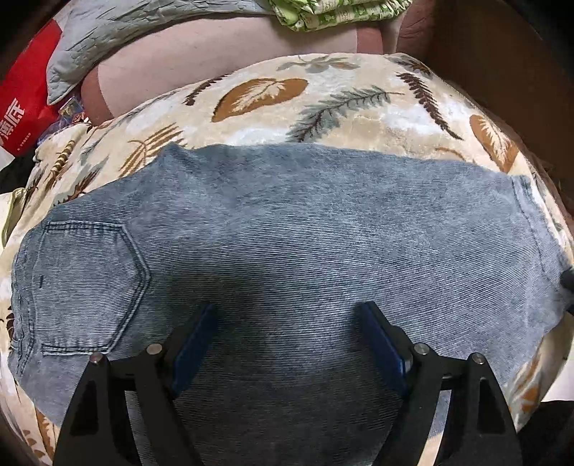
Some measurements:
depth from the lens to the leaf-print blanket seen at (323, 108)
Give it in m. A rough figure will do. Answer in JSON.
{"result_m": 0.22}
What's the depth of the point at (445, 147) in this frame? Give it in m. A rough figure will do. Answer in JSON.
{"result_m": 0.15}
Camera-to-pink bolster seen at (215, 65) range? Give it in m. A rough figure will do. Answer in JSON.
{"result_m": 0.35}
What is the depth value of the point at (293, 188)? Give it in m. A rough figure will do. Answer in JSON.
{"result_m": 0.14}
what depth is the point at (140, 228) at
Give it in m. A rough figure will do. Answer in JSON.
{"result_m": 0.14}
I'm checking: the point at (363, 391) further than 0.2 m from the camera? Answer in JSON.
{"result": false}
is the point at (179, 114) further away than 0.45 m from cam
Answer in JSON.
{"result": false}
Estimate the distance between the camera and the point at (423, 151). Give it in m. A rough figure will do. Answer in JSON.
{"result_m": 0.16}
